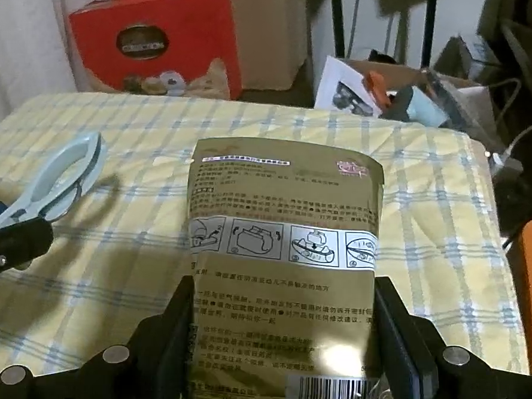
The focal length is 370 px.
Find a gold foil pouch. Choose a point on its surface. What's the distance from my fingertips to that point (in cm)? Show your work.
Where the fingertips would meet: pixel (287, 289), depth ≈ 12.9 cm
Gold foil pouch: pixel (286, 263), depth ≈ 11.4 cm
Ahead = object depth - fingertip depth = 11.4 - 12.9 = -1.5 cm
Right of the fingertips ≈ -0.1 cm
Down from the fingertips ≈ -1.3 cm
Distance = √(ahead² + right² + down²) = √((-1.5)² + (-0.1)² + (-1.3)²) = 2.0 cm
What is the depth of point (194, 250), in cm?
11.7
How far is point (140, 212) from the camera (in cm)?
25.5
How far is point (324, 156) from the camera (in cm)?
15.5
